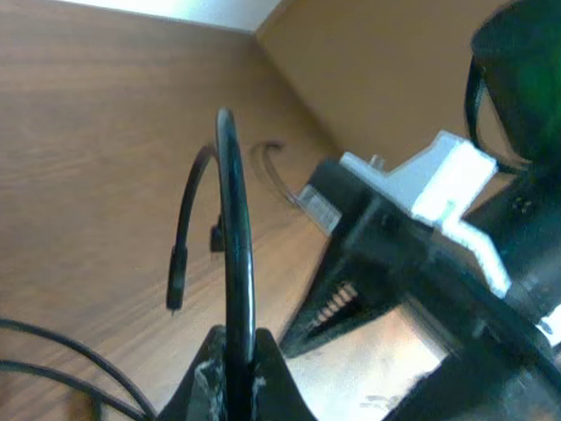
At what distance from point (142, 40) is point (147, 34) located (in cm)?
2.7

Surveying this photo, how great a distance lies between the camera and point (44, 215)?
32.4 centimetres

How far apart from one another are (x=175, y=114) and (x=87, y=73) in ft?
0.413

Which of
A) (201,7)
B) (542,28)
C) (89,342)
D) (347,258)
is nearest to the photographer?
(542,28)

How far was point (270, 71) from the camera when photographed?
90.5 centimetres

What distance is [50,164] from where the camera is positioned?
0.355 m

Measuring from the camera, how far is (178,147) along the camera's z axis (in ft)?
1.668

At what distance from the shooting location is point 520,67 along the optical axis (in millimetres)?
153

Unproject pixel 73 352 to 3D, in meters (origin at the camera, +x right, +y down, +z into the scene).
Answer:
(-0.156, 0.107, 0.284)

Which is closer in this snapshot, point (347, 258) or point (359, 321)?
point (347, 258)

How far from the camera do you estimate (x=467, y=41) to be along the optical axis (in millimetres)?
793

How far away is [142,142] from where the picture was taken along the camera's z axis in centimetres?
46.4

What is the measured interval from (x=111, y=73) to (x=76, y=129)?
0.128m

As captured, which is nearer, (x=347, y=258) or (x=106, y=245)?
(x=347, y=258)

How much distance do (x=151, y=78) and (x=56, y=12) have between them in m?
0.139

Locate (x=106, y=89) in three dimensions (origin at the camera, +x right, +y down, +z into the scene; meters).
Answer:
(-0.214, -0.149, 0.468)

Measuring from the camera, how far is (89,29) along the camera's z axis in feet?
1.659

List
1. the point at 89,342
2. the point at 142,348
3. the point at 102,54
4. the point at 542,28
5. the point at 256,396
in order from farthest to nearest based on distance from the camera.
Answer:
1. the point at 102,54
2. the point at 142,348
3. the point at 89,342
4. the point at 542,28
5. the point at 256,396

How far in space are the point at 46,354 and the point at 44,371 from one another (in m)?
0.012

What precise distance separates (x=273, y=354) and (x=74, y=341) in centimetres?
27.2

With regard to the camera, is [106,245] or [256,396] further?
[106,245]

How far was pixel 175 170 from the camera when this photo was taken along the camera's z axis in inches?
18.85

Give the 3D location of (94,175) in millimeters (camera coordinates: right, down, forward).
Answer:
(-189, -35, 385)
